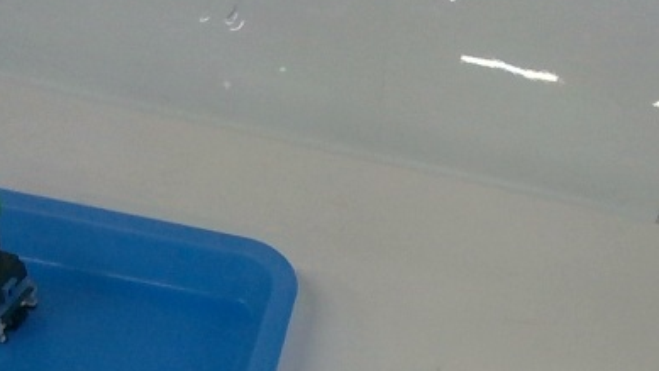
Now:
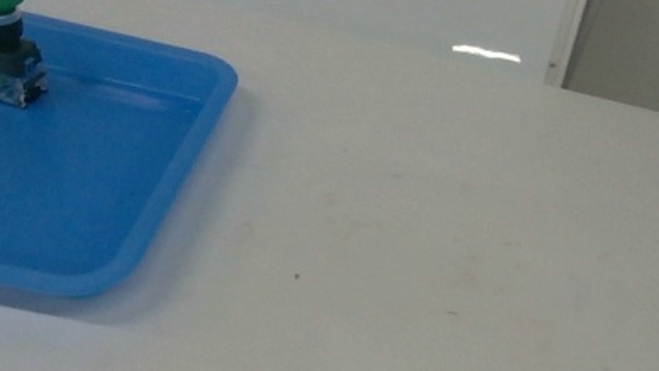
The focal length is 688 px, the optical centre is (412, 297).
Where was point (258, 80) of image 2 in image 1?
[321, 256]
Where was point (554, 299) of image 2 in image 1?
out of view
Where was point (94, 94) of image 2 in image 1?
[99, 304]
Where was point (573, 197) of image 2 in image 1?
out of view
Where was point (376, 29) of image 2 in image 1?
[452, 159]
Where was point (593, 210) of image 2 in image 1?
out of view
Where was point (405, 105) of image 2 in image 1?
[504, 282]
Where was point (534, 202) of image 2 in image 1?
out of view
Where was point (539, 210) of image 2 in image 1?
out of view
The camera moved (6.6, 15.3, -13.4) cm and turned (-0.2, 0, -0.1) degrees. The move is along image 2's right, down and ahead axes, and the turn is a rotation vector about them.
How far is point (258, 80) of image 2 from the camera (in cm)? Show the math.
Match in image 1: (321, 256)
Lens distortion: small
Corrected for the turn = (321, 256) rotated by (0.2, 0, 0.1) degrees = (321, 253)
Shift in y = 253 - 80 = 173 px
Pixels from centre = 253 - 297 = -44 px
Depth = (focal length * move down - pixels from centre * move ahead) / shift = (688 * 15.3 - (-44) * (-13.4)) / 173 = (10526.4 - 589.6) / 173 = 9936.8 / 173 = 57.4 cm
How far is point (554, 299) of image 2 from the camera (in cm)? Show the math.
Match in image 1: out of view, so can't triangulate
Depth by eye: about 46.0 cm
